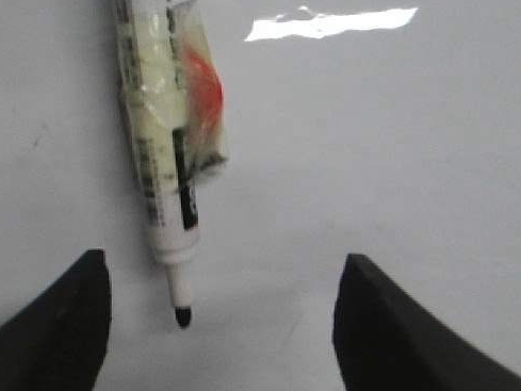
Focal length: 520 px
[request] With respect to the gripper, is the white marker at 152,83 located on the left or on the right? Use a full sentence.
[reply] With respect to the fingers, the white marker at 152,83 is located on the left.
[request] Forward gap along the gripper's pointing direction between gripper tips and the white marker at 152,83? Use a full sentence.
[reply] Only counting the approach direction, the white marker at 152,83 is forward of the fingertip plane by 3.4 centimetres.
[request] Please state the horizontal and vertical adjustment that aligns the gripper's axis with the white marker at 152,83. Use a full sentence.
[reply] In the gripper frame, pointing the fingers straight at the white marker at 152,83 calls for a shift of 1.8 centimetres to the left and 3.8 centimetres up.
